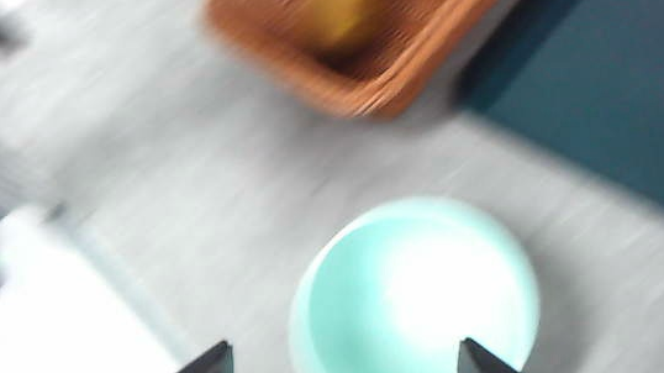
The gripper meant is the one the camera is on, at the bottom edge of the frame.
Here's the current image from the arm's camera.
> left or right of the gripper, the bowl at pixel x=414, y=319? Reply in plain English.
Right, that's it.
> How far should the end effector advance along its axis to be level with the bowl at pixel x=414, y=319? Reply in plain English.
Roughly 18.4 centimetres ahead of the tips.
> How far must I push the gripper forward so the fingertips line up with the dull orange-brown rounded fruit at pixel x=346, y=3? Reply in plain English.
Around 30.4 centimetres forward.
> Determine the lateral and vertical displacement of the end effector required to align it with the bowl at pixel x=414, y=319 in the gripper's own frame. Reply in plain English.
Move the gripper 4.2 centimetres right and 10.0 centimetres down.
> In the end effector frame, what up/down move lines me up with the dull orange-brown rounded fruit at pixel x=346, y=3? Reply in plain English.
Around 7.5 centimetres up, I think.
